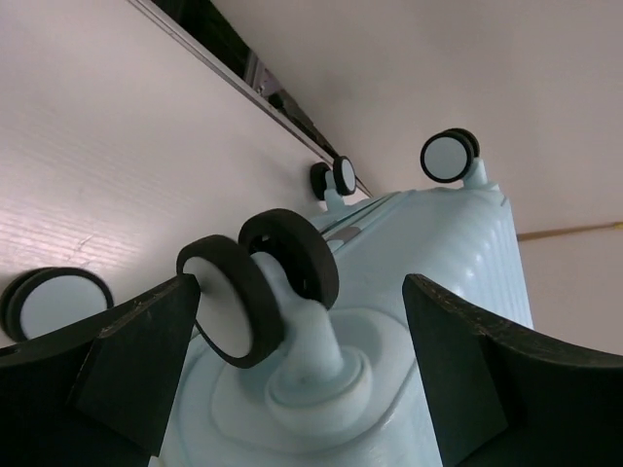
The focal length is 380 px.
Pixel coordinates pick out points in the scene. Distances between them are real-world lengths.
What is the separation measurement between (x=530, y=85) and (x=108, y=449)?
50.5cm

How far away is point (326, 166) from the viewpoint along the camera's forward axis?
0.54 meters

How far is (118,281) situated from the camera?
0.981 ft

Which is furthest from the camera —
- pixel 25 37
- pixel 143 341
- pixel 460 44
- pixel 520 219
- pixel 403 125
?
pixel 520 219

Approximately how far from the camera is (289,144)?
0.50 m

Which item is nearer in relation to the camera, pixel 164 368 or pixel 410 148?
pixel 164 368

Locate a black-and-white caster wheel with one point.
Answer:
(234, 312)

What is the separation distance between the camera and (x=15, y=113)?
0.25 meters

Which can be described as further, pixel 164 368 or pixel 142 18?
pixel 142 18

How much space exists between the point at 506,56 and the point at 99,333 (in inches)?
18.01

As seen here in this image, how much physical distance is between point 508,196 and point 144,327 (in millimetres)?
689

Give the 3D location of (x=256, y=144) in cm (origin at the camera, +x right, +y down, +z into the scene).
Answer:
(-6.8, -11.2, 45.0)

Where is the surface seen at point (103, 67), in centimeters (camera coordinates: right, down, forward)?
(-17.1, -13.9, 30.6)

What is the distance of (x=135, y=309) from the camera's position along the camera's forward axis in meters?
0.10

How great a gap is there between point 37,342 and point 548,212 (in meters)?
0.80

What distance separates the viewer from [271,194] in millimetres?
463

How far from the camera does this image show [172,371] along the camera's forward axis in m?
0.12

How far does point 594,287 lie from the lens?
2.400 feet
